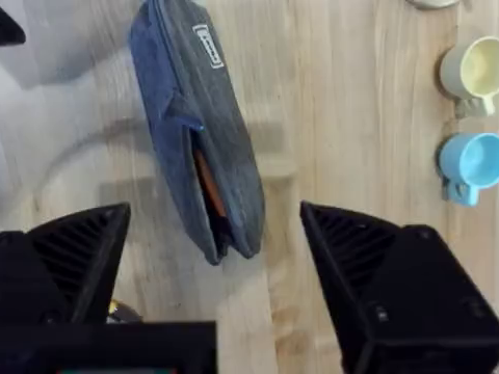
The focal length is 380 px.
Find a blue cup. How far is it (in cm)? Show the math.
Position in the image: (471, 160)
Edge pixels: (473, 133), (473, 205)
Apparent size = 205 - 133 = 72 px
Physical size ~ 7.1 cm
Depth = focal length * physical size / apparent size = 380 * 7.1 / 72 = 37.5 cm
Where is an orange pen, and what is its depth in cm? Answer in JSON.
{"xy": [208, 184], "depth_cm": 29.4}
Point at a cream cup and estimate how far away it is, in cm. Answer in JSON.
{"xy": [476, 67], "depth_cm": 38.1}
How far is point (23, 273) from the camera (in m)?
0.126
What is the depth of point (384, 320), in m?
0.108
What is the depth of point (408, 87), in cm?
39.1
